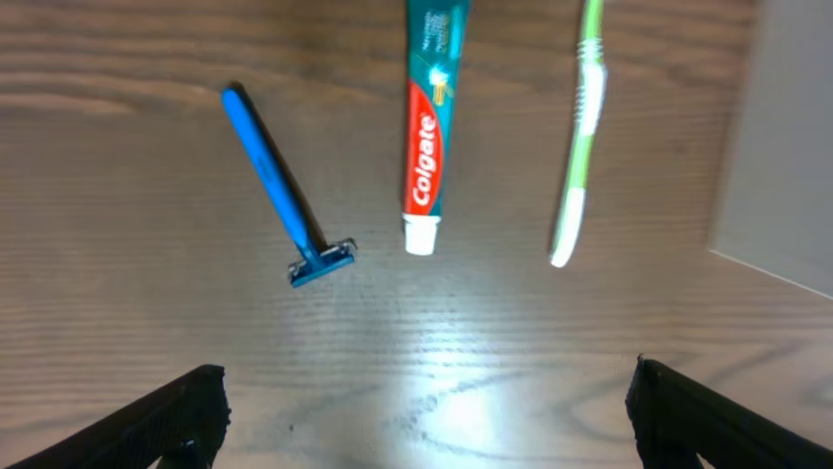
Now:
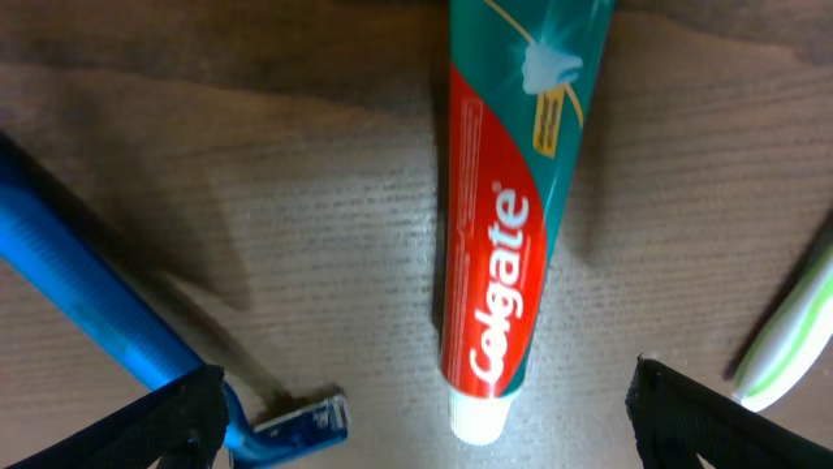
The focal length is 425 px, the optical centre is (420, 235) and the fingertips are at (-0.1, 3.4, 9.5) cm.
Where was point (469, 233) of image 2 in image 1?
[412, 135]
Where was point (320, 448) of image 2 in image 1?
[340, 264]
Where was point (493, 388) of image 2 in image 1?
[425, 209]
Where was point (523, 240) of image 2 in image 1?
[433, 136]
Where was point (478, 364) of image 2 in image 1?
[417, 196]
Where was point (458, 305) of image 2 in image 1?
[409, 168]
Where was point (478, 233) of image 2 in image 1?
[415, 133]
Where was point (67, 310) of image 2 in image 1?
[254, 159]
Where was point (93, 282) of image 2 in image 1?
[265, 148]
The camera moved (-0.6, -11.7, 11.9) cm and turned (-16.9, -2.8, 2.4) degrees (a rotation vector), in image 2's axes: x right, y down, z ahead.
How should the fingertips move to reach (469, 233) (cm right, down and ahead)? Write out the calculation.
Same point in image 1: (412, 135)
Lens distortion: small
Corrected for the turn = (412, 135) rotated by (16.9, 2.8, -2.4) degrees = (426, -12)
Disparity in y = -12 - 233 = -245 px
Pixels from centre = -12 - 235 = -247 px
Depth = (focal length * move down - pixels from centre * move ahead) / disparity = (425 * (-11.7) - (-247) * 11.9) / (-245) = (-4972.5 - (-2939.3)) / (-245) = -2033.2 / (-245) = 8.3 cm
Right of the camera = (x - centre x) * depth / focal length = (469 - 420) * 8.3 / 425 = 1.0 cm
Down from the camera = (y - centre y) * depth / focal length = (233 - 235) * 8.3 / 425 = 0.0 cm
Offset = (right, down, depth) - fingertips = (1.0, 0.0, 8.3) - (-0.1, 3.4, 9.5) = (1.1, -3.4, -1.2) cm
If I closed now, would that point be between the fingertips? no
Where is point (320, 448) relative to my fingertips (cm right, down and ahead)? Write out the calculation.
Same point in image 1: (340, 264)
Lens distortion: small
Corrected for the turn = (340, 264) rotated by (16.9, 2.8, -2.4) degrees = (359, 140)
Disparity in y = 140 - 448 = -308 px
Pixels from centre = 140 - 235 = -95 px
Depth = (focal length * move down - pixels from centre * move ahead) / disparity = (425 * (-11.7) - (-95) * 11.9) / (-308) = (-4972.5 - (-1130.5)) / (-308) = -3842 / (-308) = 12.5 cm
Right of the camera = (x - centre x) * depth / focal length = (320 - 420) * 12.5 / 425 = -2.9 cm
Down from the camera = (y - centre y) * depth / focal length = (448 - 235) * 12.5 / 425 = 6.3 cm
Offset = (right, down, depth) - fingertips = (-2.9, 6.3, 12.5) - (-0.1, 3.4, 9.5) = (-2.8, 2.9, 3.0) cm
If I closed now, would that point be between the fingertips? no
